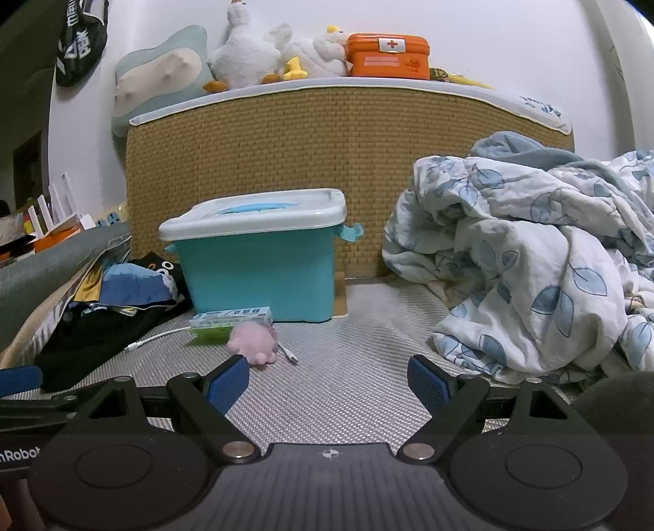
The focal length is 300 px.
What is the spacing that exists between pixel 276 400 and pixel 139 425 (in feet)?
0.786

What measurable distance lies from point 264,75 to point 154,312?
0.589 metres

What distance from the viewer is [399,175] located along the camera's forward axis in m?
0.594

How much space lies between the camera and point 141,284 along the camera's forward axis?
0.478 m

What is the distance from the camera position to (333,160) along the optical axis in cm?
58.8

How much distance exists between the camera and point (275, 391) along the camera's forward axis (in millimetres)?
298

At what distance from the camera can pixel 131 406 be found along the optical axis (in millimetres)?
65

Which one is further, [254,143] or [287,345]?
[254,143]

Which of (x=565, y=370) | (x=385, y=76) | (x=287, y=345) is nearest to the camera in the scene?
(x=565, y=370)

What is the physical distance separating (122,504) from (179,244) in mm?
409

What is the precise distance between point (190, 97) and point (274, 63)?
0.223 metres

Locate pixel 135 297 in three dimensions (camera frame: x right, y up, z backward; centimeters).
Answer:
(-32.7, -1.3, -44.5)

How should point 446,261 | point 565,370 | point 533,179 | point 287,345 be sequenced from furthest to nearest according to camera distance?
point 446,261 > point 287,345 > point 533,179 > point 565,370

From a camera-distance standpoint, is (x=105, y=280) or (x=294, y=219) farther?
(x=105, y=280)

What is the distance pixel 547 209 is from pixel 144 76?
0.895 m

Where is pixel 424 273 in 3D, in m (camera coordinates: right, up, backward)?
(0.153, 0.027, -0.467)

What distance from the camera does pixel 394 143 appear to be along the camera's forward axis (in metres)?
0.578

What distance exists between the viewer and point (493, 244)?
1.009 ft

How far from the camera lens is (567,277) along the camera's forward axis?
21.8cm

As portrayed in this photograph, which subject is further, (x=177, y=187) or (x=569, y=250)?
(x=177, y=187)

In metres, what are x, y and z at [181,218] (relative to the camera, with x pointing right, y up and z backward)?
(-0.215, 0.105, -0.403)

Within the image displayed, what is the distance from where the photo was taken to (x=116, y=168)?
675mm

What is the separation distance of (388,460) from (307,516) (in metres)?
0.021
